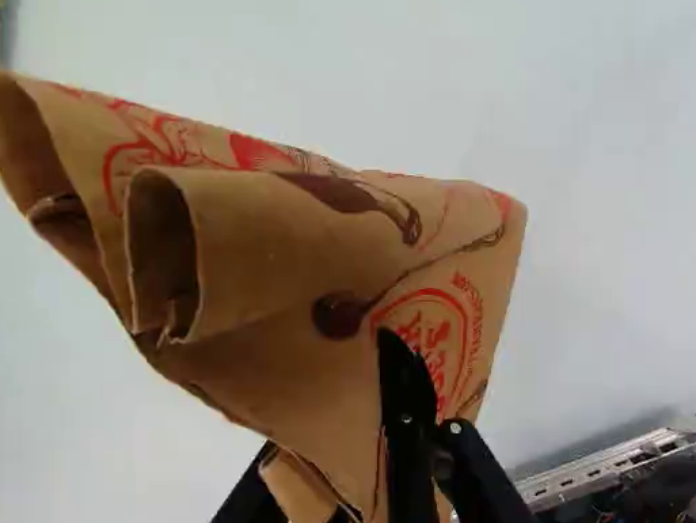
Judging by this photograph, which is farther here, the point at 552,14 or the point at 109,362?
the point at 109,362

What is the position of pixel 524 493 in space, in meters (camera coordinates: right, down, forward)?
(0.335, 0.442, 0.557)

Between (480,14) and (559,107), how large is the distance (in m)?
0.25

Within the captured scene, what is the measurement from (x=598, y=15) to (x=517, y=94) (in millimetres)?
196

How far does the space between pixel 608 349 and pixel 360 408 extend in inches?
29.05

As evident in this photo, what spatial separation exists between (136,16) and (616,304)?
4.296 ft

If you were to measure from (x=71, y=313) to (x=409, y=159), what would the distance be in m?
1.05

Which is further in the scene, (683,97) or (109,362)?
(109,362)

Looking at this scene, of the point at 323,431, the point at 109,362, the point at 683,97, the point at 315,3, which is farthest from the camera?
the point at 109,362

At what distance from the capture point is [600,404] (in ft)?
2.03

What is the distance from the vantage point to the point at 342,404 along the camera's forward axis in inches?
4.50

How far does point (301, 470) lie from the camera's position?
0.10m

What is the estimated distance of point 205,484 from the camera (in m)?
0.90

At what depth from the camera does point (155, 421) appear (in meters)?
0.94

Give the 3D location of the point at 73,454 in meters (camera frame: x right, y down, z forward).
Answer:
(-0.860, 0.606, 1.036)

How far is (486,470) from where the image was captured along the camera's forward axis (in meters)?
0.10

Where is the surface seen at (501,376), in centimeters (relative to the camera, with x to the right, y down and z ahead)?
(33.7, 25.3, 67.4)

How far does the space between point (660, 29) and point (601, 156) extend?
247mm

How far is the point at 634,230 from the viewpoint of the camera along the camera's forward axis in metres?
0.59

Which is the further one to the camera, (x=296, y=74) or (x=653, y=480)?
(x=296, y=74)

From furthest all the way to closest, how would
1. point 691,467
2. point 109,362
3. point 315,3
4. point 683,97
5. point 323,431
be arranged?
point 109,362, point 315,3, point 683,97, point 691,467, point 323,431

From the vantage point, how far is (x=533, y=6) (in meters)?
0.64

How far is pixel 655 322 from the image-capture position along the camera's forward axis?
586 mm
